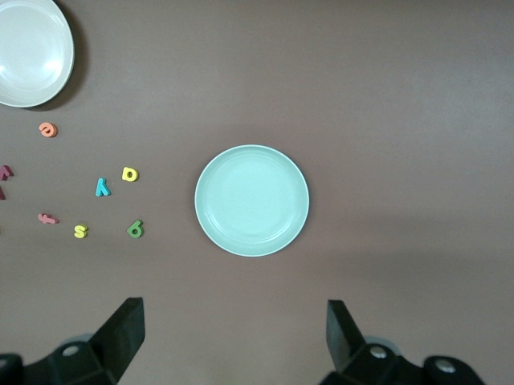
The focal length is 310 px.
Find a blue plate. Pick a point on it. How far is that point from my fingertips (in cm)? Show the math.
Where the fingertips would meet: at (238, 306), depth ≈ 16.4 cm
Blue plate: at (252, 192), depth ≈ 55.8 cm
Forward = object depth - fingertip depth = 55.8 - 16.4 = 39.4 cm
Right of the fingertips ≈ -0.1 cm
Down from the fingertips ≈ -6.3 cm
Distance = √(forward² + right² + down²) = √(39.4² + (-0.1)² + (-6.3)²) = 39.9 cm
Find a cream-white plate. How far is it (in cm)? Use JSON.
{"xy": [36, 39], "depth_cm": 53.2}
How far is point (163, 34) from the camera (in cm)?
52.7
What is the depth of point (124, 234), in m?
0.589
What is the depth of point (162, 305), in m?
0.611
